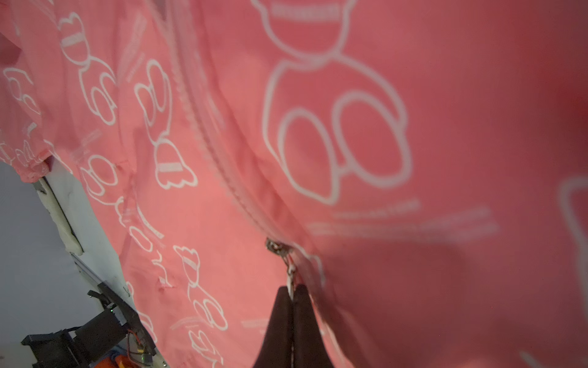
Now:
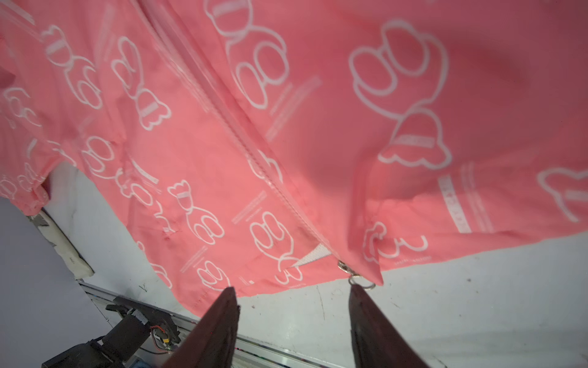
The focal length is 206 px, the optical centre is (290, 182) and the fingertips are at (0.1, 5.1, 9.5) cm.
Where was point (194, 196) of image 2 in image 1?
[202, 275]
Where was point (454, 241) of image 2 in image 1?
out of view
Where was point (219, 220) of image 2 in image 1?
[224, 313]
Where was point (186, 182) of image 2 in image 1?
[197, 254]
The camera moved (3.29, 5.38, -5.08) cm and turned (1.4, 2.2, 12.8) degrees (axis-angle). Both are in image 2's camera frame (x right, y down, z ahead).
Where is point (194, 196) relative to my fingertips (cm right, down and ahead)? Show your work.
Same point in image 1: (202, 275)
Lens distortion: small
Without the rotation = (202, 275) rotated by (-1.4, -2.2, -12.8) degrees = (216, 301)
Disparity in y = 301 - 196 = 105 px
Pixels from centre = 301 - 182 = 119 px
Depth = (focal length · move down - pixels from centre · move ahead) / disparity = (206 · 5.38 - 119 · (-5.08)) / 105 = (1108.28 - (-604.52)) / 105 = 1712.8 / 105 = 16.3 cm
Right of the camera = (x - centre x) · depth / focal length = (194 - 290) · 16.3 / 206 = -7.6 cm
Down from the camera = (y - centre y) · depth / focal length = (196 - 182) · 16.3 / 206 = 1.1 cm
From the fingertips = (right, down, depth) - fingertips = (-7.6, 1.1, 16.3) - (0.1, 5.1, 9.5) = (-7.7, -4.0, 6.8) cm
Would closing now pinch that exact spot? no
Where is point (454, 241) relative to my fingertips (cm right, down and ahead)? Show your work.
Same point in image 1: out of view, so can't triangulate
Estimated depth ≈ 12.7 cm
Right of the camera ≈ 10.1 cm
Down from the camera ≈ 3.4 cm
From the fingertips = (right, down, depth) - fingertips = (10.1, 3.4, 12.7) - (0.1, 5.1, 9.5) = (10.0, -1.7, 3.2) cm
Would closing now pinch that exact spot? no
